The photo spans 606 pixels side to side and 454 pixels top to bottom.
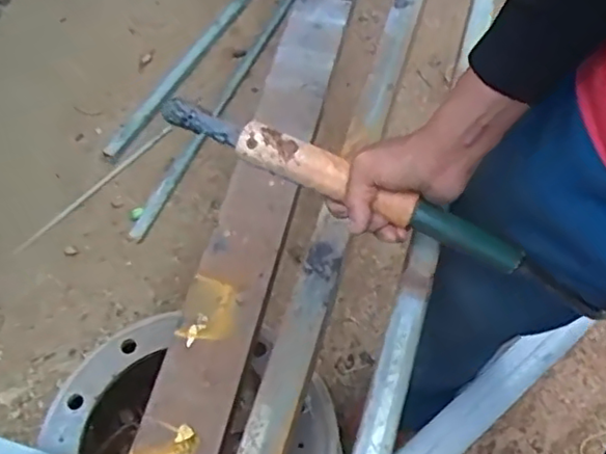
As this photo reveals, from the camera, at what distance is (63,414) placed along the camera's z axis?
3.211 ft

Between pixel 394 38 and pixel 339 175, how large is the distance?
0.57 metres

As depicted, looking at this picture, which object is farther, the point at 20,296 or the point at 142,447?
the point at 20,296

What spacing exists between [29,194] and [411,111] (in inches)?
36.30

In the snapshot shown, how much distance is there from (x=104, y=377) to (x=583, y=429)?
847 millimetres

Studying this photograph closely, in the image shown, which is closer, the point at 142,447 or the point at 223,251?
the point at 142,447

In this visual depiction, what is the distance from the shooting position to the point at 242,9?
5.751ft

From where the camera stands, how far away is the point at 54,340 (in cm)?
134.7

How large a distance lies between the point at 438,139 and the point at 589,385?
0.93m

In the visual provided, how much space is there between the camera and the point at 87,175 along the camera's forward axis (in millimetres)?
1594

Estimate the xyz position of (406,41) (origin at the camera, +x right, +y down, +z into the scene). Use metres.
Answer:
(0.166, -0.299, 1.036)

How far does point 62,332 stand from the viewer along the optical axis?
4.441 ft

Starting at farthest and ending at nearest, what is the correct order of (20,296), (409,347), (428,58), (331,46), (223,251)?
1. (428,58)
2. (20,296)
3. (331,46)
4. (223,251)
5. (409,347)

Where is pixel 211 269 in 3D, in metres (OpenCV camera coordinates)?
(-0.124, 0.057, 0.896)

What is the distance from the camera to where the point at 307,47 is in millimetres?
1060

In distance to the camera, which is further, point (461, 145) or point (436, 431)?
point (436, 431)

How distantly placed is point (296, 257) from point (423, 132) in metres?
0.91

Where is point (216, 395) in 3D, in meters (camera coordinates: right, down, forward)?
(-0.105, 0.203, 0.813)

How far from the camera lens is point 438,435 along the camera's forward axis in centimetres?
92.6

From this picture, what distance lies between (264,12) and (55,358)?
108.4cm

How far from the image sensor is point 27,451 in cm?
84.4

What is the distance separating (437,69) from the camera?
1614 mm

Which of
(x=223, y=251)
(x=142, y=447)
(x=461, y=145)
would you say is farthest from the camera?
(x=223, y=251)
